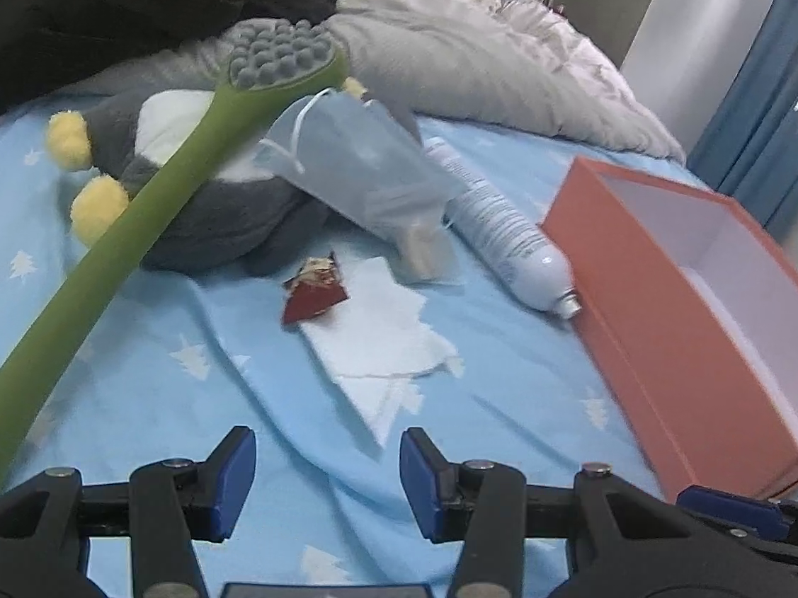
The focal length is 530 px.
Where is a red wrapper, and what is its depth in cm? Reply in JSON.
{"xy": [313, 299], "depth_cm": 36.4}
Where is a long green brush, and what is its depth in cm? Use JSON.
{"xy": [132, 240], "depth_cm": 29.7}
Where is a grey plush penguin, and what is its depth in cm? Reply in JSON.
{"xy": [203, 205], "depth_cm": 33.8}
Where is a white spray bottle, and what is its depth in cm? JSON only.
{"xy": [500, 233], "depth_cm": 45.8}
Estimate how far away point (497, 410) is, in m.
0.360
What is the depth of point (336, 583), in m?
0.255
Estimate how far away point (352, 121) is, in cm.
36.7
